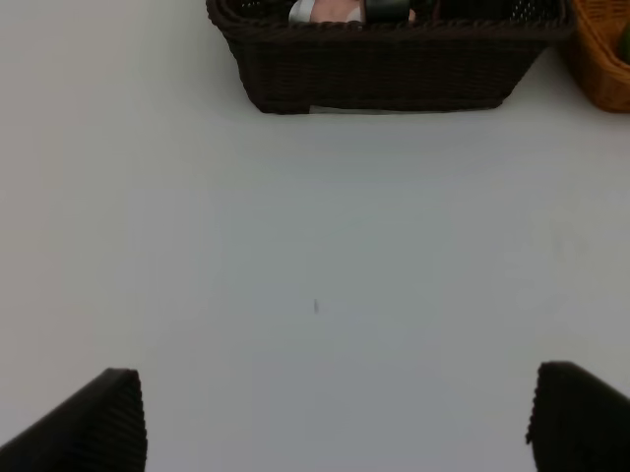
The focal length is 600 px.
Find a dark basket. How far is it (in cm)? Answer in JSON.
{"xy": [384, 74], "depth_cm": 51.7}
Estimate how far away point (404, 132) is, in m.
0.56
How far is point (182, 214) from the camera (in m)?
0.47
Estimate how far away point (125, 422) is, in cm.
11.1
